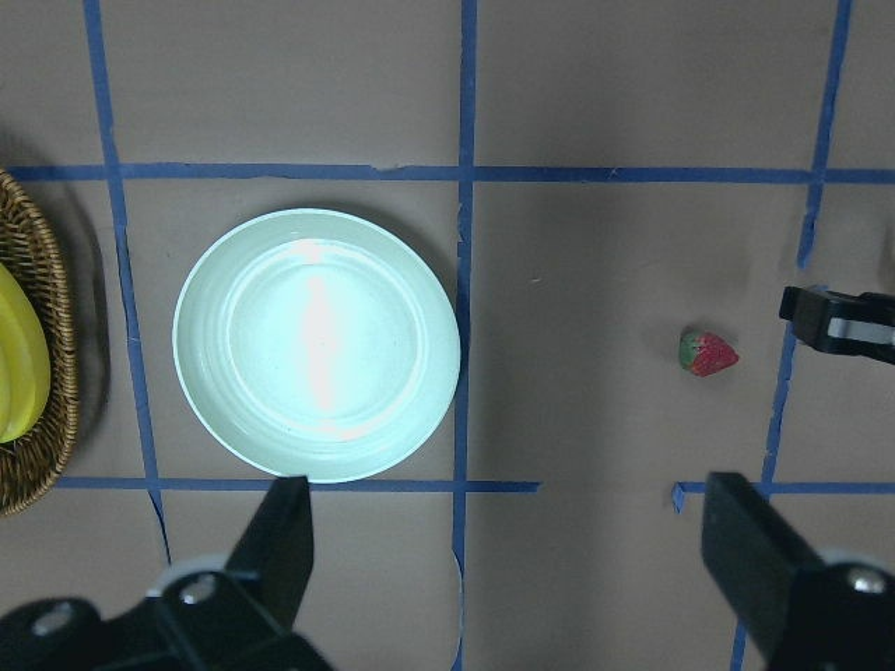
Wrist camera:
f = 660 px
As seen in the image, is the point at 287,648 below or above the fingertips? Below.
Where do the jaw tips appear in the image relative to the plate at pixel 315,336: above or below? Below.
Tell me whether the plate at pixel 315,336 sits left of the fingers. Yes.
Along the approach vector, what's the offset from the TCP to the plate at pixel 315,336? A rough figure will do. Approximately 31 centimetres.
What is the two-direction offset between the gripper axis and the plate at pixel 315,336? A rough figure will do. Left 12 centimetres and down 3 centimetres.
